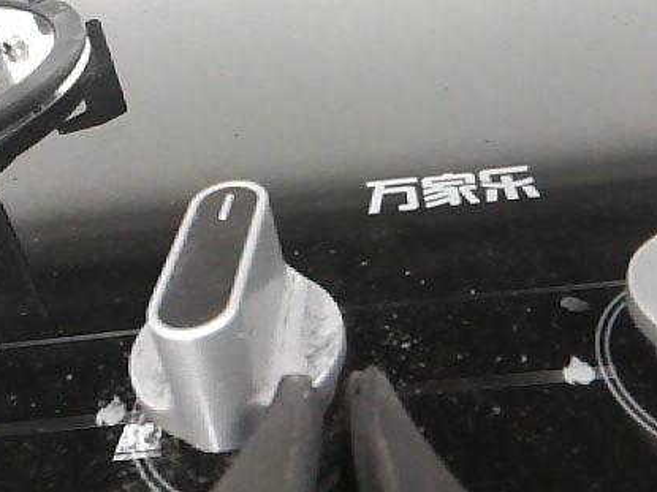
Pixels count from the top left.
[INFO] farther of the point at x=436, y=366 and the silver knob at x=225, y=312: the point at x=436, y=366
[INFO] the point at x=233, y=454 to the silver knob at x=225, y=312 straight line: 4.4 cm
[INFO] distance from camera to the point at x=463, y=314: 18.4 cm
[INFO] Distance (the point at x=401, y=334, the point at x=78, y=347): 7.9 cm
